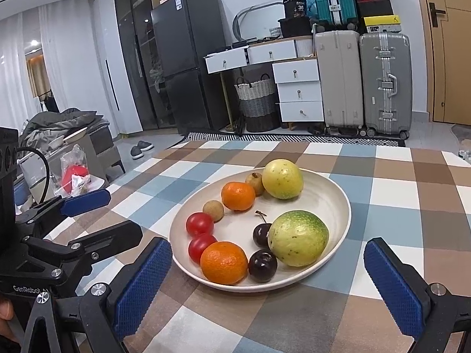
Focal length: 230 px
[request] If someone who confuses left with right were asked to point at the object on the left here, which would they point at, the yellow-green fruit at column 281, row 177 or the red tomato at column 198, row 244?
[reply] the yellow-green fruit
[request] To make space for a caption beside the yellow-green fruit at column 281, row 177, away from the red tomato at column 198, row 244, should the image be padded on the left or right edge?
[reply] right
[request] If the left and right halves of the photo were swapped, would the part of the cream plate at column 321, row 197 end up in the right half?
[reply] no
